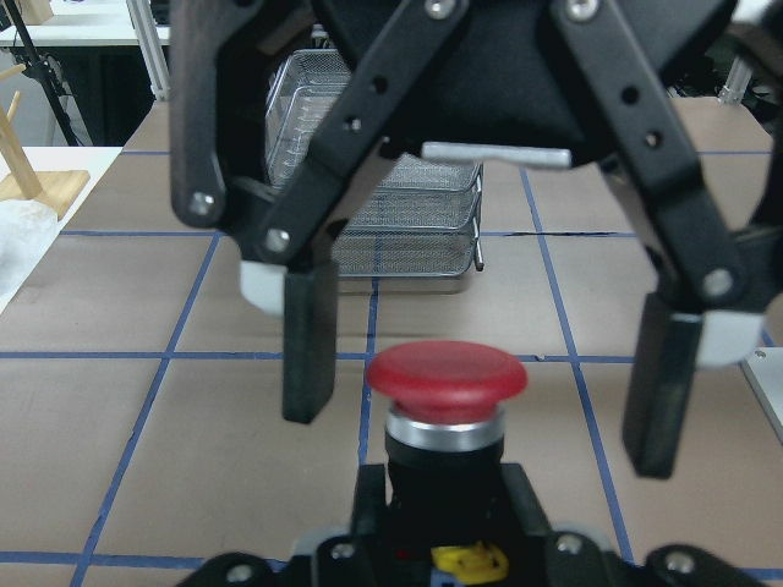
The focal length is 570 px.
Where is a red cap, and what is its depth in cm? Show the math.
Position in the image: (444, 382)
Endpoints: (368, 382), (526, 382)
Apparent size = 526 - 368 = 158 px
Physical size ≈ 3.7 cm
Depth = focal length · physical size / apparent size = 570 · 3.7 / 158 = 13.3 cm
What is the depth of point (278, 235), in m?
0.129
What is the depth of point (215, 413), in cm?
61.2
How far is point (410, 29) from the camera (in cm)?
10.8
